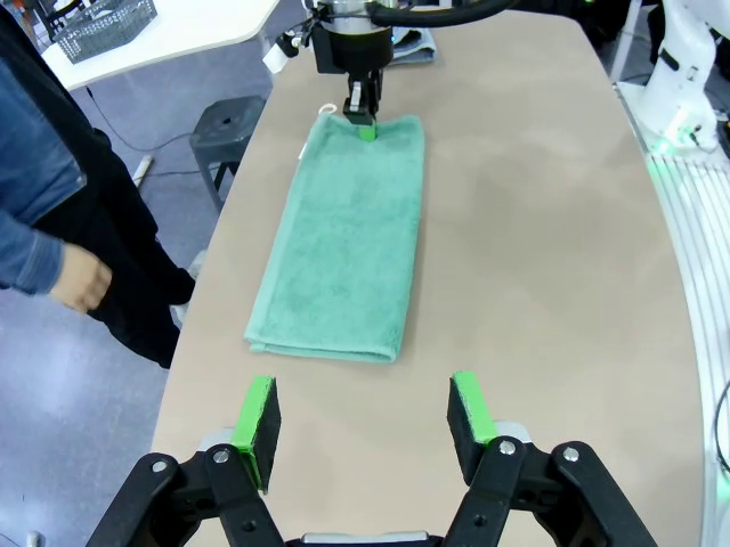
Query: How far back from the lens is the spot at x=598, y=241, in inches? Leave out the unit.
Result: 17.4
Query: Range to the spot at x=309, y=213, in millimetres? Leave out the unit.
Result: 507
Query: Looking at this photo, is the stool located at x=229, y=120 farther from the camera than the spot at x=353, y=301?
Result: Yes.
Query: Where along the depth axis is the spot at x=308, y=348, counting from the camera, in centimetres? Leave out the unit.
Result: 42.2
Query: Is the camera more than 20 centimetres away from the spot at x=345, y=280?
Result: Yes.
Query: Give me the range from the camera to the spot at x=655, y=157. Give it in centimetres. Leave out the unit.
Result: 66.2
